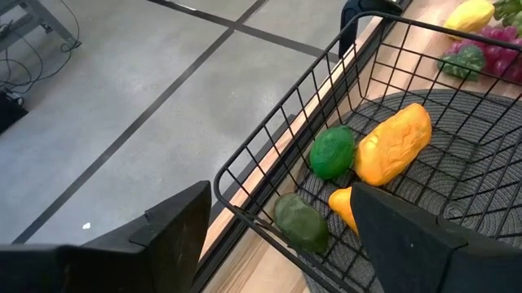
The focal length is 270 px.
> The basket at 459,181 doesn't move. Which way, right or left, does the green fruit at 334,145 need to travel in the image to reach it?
Right
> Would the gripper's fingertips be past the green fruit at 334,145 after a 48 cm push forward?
Yes
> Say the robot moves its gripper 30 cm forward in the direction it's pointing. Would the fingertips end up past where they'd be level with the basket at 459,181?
Yes
